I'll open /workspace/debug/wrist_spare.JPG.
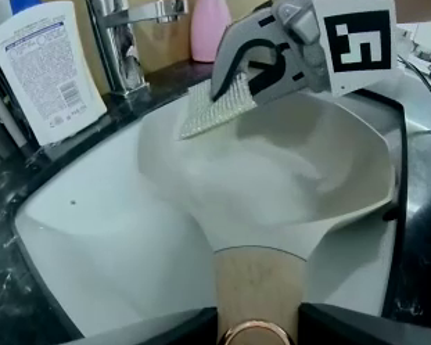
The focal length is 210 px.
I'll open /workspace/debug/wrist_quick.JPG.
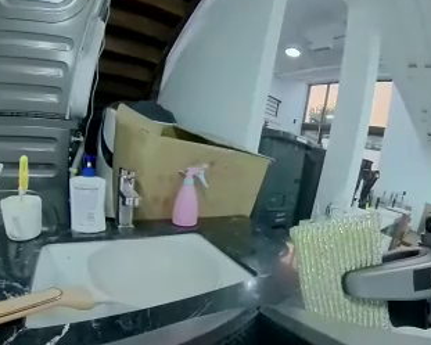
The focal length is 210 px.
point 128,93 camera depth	252.7cm
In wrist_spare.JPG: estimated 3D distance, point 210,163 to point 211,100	10.2cm
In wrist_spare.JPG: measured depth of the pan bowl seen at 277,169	30.8cm
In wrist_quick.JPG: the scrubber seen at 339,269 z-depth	15.8cm
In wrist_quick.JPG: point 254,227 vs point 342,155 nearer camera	point 254,227
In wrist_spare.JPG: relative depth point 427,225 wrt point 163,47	-27.4cm
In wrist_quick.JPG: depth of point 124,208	59.4cm
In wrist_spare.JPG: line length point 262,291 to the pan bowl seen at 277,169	23.3cm
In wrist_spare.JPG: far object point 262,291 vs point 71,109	point 71,109
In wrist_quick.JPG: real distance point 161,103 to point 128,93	44.1cm
